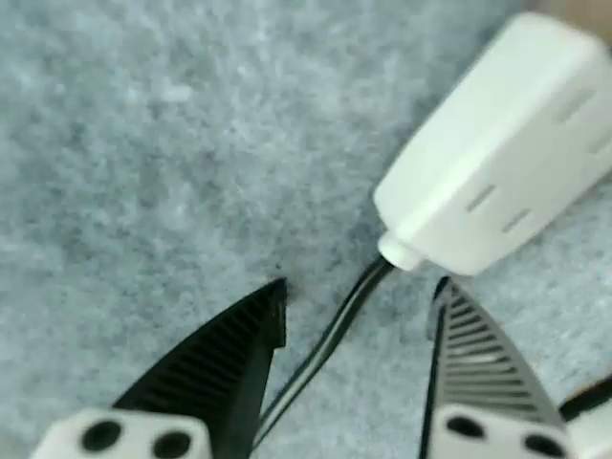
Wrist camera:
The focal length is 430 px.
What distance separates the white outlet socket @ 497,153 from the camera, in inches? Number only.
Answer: 3.1
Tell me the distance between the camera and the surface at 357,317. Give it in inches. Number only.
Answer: 5.1
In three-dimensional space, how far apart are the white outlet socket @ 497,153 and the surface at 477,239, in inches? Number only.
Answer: 0.8
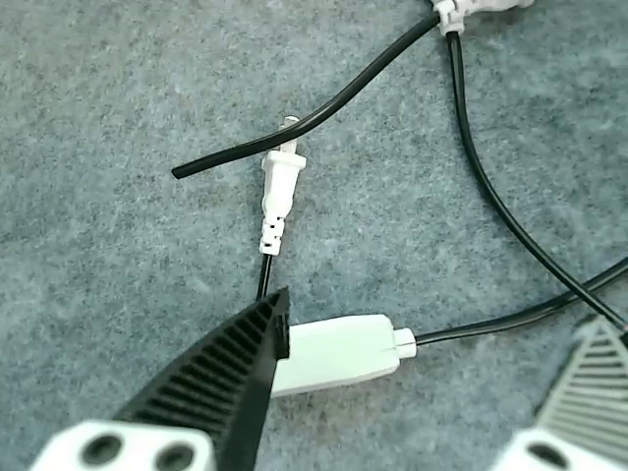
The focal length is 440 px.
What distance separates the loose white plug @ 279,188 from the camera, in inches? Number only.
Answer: 6.5
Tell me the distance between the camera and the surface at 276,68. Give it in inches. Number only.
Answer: 7.7
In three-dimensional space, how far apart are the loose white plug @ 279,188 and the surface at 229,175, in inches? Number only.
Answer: 1.3
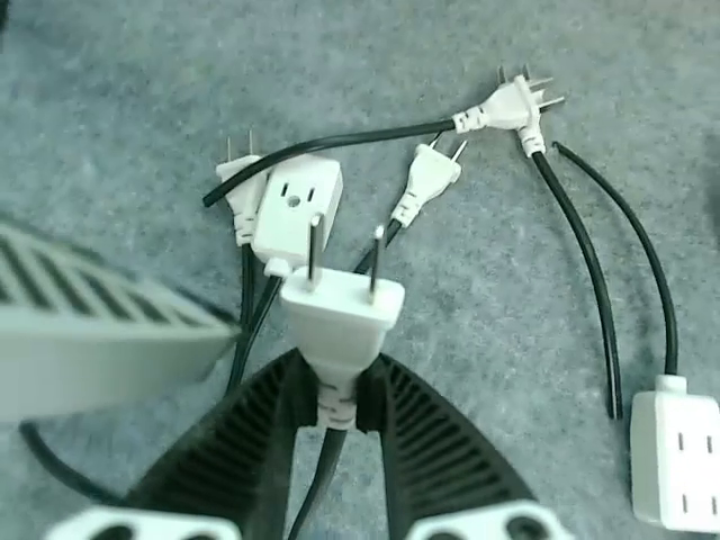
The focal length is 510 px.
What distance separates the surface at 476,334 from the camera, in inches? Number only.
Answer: 8.8
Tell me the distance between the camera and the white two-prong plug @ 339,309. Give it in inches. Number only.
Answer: 3.6
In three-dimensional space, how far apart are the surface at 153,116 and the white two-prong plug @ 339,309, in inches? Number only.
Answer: 8.1
